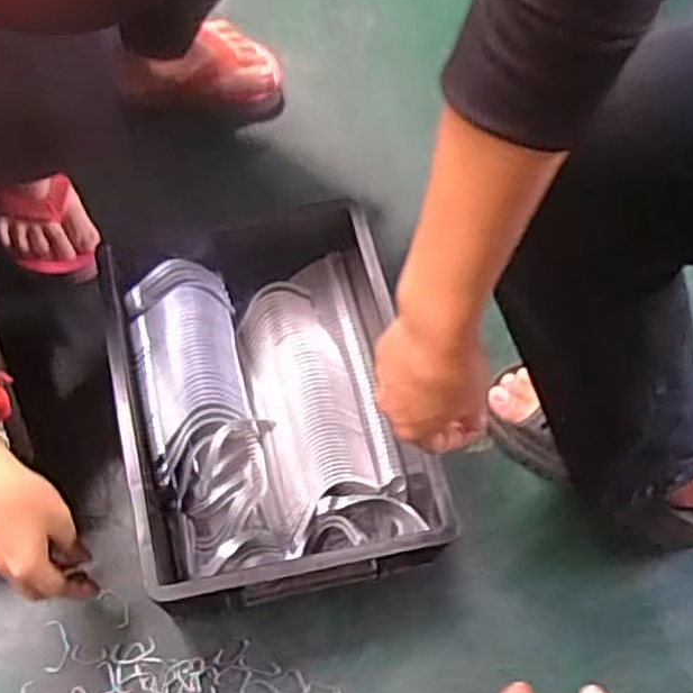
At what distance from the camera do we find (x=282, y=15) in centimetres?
102.5

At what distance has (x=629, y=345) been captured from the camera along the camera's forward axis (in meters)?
0.534

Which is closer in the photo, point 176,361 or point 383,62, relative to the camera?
point 176,361

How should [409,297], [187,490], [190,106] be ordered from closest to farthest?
[409,297], [187,490], [190,106]

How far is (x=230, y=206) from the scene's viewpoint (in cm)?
84.6

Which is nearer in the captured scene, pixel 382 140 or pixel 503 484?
pixel 503 484

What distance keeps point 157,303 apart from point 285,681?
35.5 cm

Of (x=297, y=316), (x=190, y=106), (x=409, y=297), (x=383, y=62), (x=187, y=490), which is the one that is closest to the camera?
(x=409, y=297)

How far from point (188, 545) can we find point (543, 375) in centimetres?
34.2

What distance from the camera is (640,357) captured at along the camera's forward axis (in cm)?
54.3

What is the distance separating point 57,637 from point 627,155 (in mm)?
572

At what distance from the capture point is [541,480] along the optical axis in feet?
2.450

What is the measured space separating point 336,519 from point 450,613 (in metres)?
0.152

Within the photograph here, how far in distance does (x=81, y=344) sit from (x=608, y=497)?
0.522 meters

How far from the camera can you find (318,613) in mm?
684

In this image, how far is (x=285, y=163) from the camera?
900mm

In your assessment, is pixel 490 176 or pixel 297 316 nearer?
pixel 490 176

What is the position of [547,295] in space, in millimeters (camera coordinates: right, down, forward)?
(126, -31, 503)

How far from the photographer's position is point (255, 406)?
26.97 inches

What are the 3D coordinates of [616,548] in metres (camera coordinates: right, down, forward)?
(0.254, 0.191, 0.729)

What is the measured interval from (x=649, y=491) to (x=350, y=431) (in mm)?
253

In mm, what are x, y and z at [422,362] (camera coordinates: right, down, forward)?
(40, 9, 414)

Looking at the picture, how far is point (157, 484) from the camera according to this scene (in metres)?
0.642
